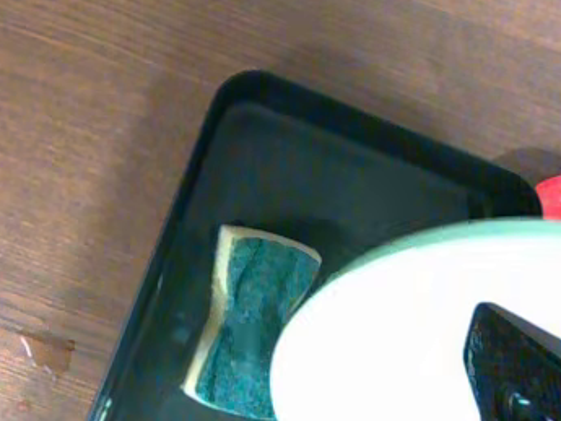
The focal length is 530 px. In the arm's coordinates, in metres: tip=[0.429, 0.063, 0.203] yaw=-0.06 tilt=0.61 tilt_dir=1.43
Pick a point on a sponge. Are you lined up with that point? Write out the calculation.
Sponge: pixel (247, 319)
Where the gripper would land if it went straight down: (184, 262)
Gap right in the image ≈ 0.033 m
Gap up in the image ≈ -0.028 m
Image right, in the arm's axes = (cos(yaw), sin(yaw)) = (cos(-0.06), sin(-0.06)) = (0.998, -0.060)
Image up, in the arm's axes = (-sin(yaw), cos(yaw)) = (0.060, 0.998)
Move = gap right × image right + gap up × image up = 0.033 × (0.998, -0.060) + (-0.028) × (0.060, 0.998) = (0.031, -0.030) m
New position = tip + move = (0.429, 0.063) + (0.031, -0.030) = (0.460, 0.033) m
Distance to move = √(0.031² + (-0.030)²) = 0.043 m
Lined up (within 0.02 m)? 0.043 ≥ 0.02, so no
